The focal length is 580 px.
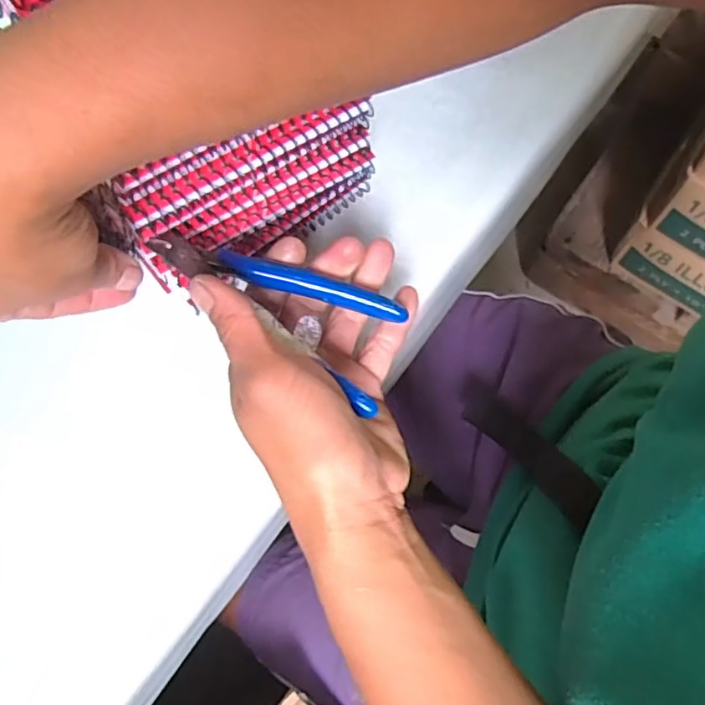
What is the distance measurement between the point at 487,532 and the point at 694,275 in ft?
2.633

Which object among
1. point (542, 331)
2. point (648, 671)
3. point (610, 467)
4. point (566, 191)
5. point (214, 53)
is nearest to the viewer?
point (214, 53)

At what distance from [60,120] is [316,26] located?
7.0 cm

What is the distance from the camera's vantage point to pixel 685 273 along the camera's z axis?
3.228 ft

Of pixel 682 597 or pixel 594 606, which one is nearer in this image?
pixel 682 597

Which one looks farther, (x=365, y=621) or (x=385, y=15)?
(x=365, y=621)

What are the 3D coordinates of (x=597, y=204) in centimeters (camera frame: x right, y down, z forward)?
(46.8, -28.2, 110.1)

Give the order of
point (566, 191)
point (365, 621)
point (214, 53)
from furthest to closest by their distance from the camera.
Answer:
point (566, 191)
point (365, 621)
point (214, 53)

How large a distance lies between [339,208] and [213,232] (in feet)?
0.295

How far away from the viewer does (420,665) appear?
0.712 feet

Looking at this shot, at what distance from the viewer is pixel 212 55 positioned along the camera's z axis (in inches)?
5.92

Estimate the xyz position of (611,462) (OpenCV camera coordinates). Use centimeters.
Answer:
(14.5, 6.2, 32.3)

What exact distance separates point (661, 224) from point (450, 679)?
919 mm

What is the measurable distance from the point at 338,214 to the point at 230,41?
0.674ft

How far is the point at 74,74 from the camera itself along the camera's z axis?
0.146 metres

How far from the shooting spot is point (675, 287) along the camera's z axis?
1024mm

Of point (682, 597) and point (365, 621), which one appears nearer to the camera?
point (682, 597)

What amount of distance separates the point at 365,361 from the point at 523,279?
1113 mm

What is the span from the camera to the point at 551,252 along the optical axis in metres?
1.158

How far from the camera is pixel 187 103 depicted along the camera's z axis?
0.156 metres

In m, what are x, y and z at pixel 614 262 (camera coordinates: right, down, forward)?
(0.490, -0.169, 1.081)

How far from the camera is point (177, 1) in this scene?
14.4 centimetres

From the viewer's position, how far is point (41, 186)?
0.157m
